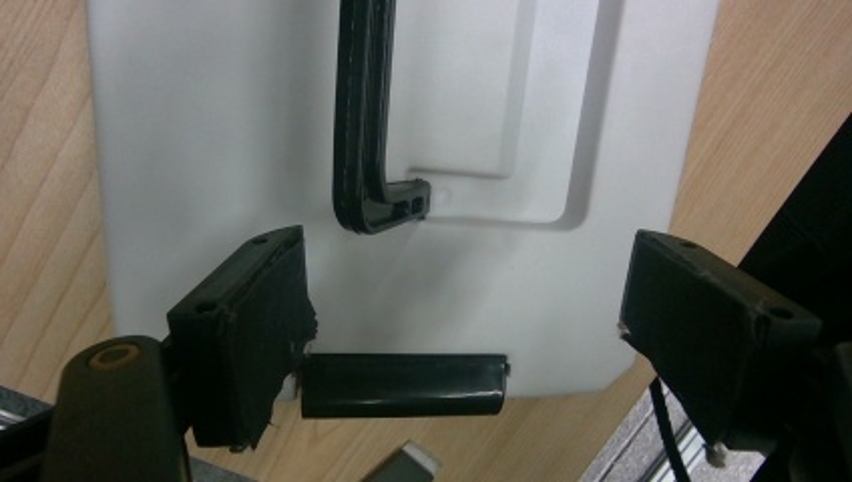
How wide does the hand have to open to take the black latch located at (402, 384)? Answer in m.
around 0.021 m
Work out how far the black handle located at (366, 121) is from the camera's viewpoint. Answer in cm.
around 8.7 cm
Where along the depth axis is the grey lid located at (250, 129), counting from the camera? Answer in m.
around 0.122 m
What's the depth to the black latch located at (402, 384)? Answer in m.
around 0.145 m
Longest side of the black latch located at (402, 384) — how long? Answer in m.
around 0.068 m
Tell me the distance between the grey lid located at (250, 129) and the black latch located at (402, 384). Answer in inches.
around 3.6 in
